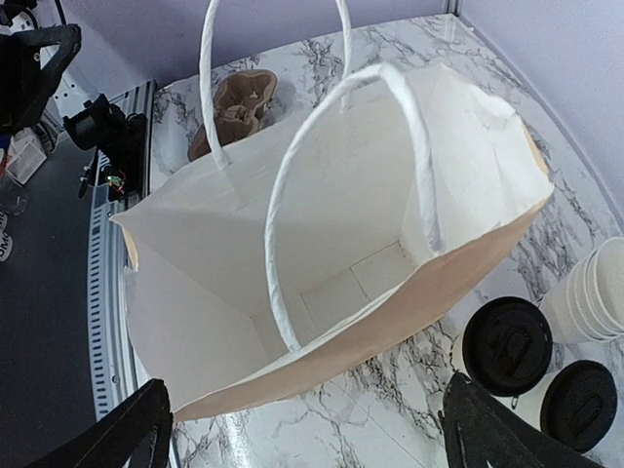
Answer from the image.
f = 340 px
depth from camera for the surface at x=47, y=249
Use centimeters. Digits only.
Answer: 51.3
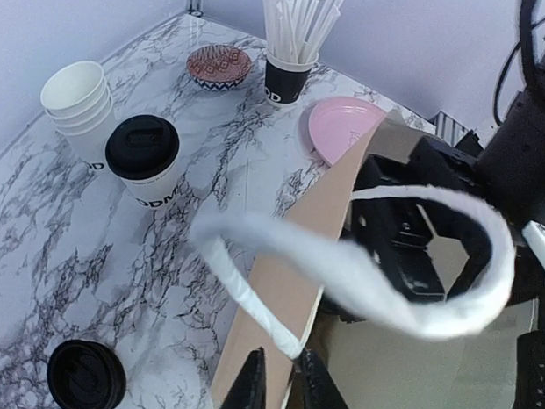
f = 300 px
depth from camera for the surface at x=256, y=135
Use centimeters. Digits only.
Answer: 48.7
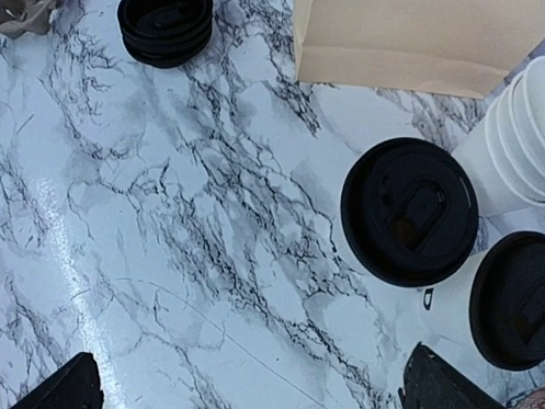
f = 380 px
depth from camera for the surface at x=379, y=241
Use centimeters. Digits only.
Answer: 19.5
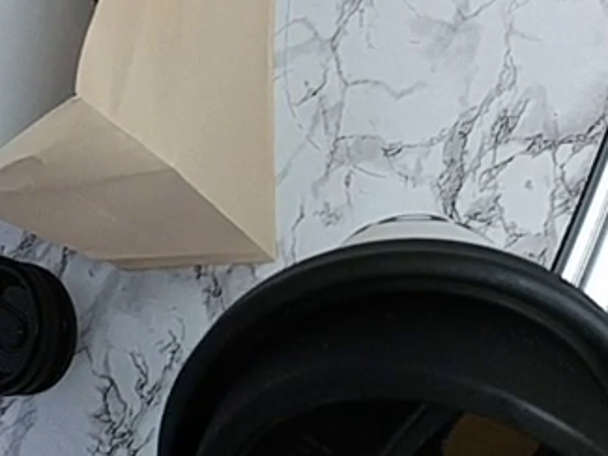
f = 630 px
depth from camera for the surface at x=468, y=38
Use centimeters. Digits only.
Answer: 42.7
